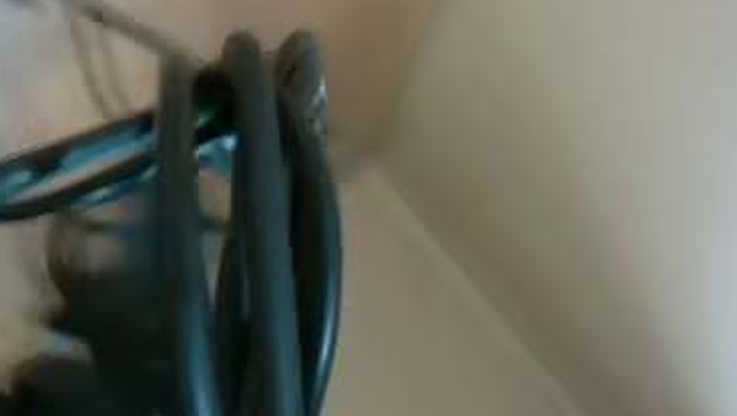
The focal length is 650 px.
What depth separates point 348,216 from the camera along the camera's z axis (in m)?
0.93

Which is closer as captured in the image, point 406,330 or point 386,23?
point 386,23

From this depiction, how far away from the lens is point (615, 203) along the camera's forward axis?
0.63m

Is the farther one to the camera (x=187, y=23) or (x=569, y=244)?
(x=569, y=244)

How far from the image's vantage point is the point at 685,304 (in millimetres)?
641

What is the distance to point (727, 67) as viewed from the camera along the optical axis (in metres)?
0.46

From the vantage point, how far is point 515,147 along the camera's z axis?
0.69 metres

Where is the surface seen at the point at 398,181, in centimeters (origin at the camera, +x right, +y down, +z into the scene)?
(3.8, -3.6, 93.5)

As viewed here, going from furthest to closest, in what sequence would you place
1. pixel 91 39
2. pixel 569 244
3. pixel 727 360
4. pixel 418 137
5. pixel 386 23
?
pixel 418 137 > pixel 569 244 > pixel 727 360 > pixel 386 23 > pixel 91 39

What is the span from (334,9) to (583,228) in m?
0.35

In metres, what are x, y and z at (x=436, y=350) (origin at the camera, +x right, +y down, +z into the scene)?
(0.088, 0.191, 0.890)

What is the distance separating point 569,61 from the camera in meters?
0.57

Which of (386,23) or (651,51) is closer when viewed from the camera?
(651,51)

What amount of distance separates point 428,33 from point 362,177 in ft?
1.02

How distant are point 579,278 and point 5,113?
0.60 metres

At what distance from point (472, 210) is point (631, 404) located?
29.1cm

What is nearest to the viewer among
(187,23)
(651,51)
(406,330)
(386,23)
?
(187,23)

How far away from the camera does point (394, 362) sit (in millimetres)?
874

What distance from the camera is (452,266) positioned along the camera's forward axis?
3.064 ft

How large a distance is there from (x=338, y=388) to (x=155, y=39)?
0.59 m

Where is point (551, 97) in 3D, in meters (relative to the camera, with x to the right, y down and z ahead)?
(0.158, -0.097, 0.609)

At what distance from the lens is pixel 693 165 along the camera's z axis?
0.54 meters

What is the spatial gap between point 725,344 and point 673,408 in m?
0.16
